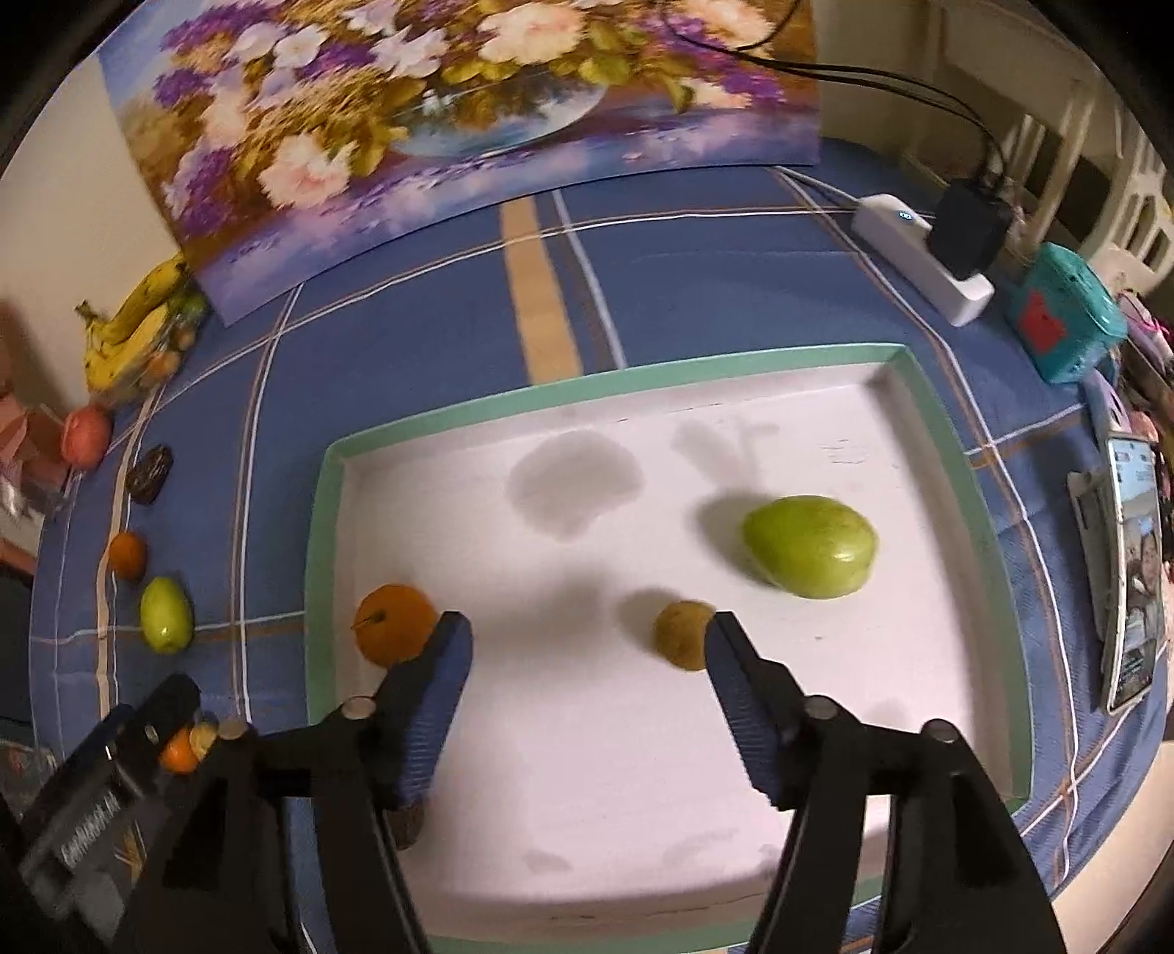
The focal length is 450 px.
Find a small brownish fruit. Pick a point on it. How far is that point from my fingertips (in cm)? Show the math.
Where the fingertips would meet: at (588, 627), depth ≈ 12.9 cm
Small brownish fruit: at (682, 633), depth ≈ 14.7 cm
Forward = object depth − fingertip depth = 14.7 − 12.9 = 1.8 cm
Right of the fingertips ≈ 3.2 cm
Down from the fingertips ≈ 0.8 cm
Total distance = √(forward² + right² + down²) = √(1.8² + 3.2² + 0.8²) = 3.8 cm
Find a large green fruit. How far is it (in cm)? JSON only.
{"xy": [810, 547], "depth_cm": 13.9}
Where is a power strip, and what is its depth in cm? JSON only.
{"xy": [924, 257], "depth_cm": 20.3}
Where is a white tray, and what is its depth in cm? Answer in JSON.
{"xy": [588, 386], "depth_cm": 18.7}
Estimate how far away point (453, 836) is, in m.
0.142
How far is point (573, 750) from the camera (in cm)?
15.3
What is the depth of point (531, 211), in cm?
28.5
